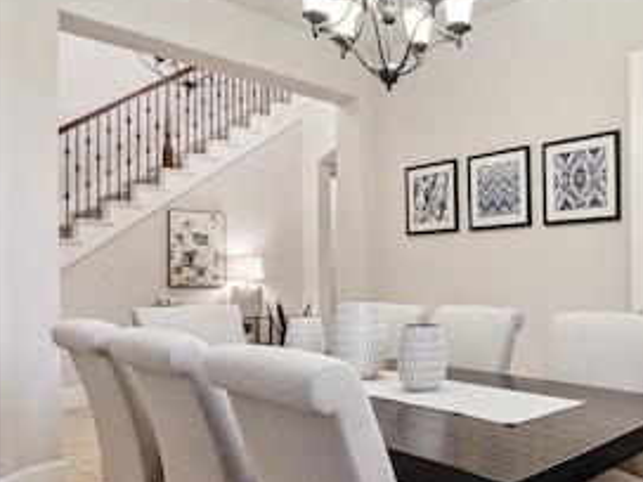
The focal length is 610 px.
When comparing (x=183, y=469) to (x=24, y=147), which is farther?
(x=24, y=147)

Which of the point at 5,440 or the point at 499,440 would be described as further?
the point at 5,440

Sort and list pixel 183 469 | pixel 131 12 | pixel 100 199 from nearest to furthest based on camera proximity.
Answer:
pixel 183 469
pixel 131 12
pixel 100 199

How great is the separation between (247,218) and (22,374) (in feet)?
12.0

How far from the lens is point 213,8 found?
159 inches

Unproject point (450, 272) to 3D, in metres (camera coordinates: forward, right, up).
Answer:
(4.09, 0.92, -0.22)

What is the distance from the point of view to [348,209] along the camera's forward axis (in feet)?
15.6

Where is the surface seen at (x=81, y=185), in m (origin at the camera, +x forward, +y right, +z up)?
(6.59, -2.19, 0.52)

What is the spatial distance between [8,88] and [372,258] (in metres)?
2.43

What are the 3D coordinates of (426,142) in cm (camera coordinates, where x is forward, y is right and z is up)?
(432, 79, 70)

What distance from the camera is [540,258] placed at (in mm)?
3542

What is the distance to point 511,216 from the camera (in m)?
3.69

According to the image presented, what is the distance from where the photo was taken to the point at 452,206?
13.4 ft

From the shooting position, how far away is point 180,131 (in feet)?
23.1

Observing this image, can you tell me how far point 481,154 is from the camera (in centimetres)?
391

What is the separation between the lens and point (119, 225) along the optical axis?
5.98 metres

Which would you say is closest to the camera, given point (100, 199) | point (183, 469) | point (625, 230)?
point (183, 469)

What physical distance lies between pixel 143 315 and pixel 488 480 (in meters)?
2.07

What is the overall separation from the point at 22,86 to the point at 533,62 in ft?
9.01

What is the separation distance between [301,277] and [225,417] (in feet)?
18.2

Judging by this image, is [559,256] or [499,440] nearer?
[499,440]

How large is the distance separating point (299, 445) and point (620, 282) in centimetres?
257

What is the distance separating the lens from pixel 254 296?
6832 millimetres
